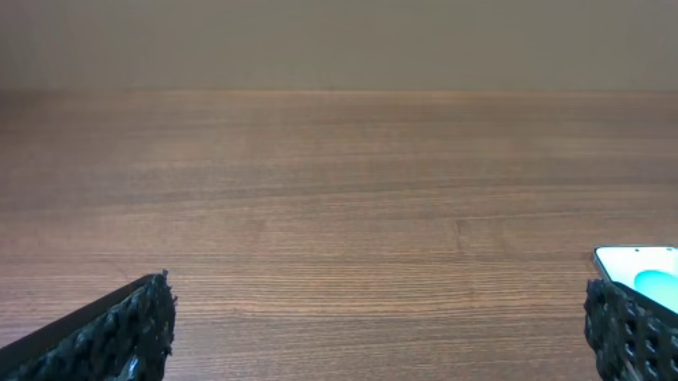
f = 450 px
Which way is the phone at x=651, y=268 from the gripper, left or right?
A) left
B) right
B) right
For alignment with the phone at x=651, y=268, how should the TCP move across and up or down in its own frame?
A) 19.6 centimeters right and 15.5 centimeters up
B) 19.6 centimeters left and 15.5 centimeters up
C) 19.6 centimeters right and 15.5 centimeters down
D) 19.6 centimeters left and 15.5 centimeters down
C) 19.6 centimeters right and 15.5 centimeters down
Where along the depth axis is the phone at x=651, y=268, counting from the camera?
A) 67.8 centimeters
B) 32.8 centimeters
B) 32.8 centimeters
